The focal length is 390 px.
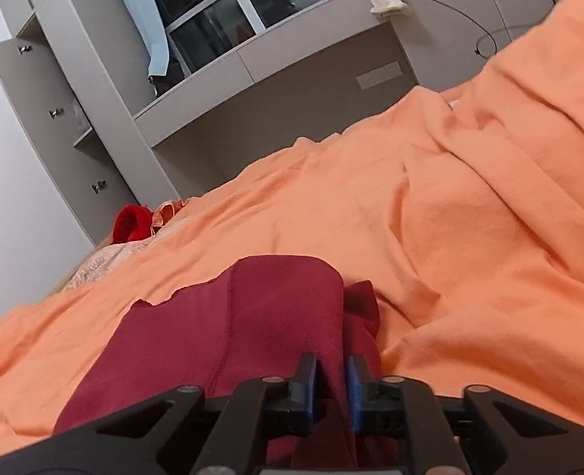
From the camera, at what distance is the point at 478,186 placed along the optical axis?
0.264 meters

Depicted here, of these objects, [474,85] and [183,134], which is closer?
[474,85]

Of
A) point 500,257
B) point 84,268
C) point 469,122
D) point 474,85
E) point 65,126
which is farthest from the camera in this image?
point 65,126

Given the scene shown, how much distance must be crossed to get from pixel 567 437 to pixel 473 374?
0.121 metres

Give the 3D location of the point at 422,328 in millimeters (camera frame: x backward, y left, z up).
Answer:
(-206, -72, -50)

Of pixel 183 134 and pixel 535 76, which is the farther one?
pixel 183 134

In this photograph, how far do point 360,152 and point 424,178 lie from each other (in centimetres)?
23.1

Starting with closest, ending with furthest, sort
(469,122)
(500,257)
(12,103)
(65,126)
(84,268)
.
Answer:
(500,257) < (469,122) < (84,268) < (12,103) < (65,126)

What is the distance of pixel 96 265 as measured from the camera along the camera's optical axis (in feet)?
3.697

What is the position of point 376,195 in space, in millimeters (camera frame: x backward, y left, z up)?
(-346, -75, 38)

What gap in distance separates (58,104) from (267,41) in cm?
148.4

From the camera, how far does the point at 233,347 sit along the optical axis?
196 millimetres

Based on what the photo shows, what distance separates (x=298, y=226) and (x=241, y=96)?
2105 mm

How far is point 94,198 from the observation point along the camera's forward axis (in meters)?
2.246

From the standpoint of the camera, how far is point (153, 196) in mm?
2181

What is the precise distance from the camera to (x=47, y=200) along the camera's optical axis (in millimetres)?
1952

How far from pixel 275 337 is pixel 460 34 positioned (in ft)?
5.518

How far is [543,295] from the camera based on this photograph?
18.9cm

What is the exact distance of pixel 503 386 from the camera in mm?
150

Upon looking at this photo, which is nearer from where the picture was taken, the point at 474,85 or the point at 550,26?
the point at 550,26

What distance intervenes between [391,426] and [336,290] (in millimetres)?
97

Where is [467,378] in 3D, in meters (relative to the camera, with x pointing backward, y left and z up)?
(-0.168, -0.085, -0.068)

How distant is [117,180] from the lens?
2431 millimetres
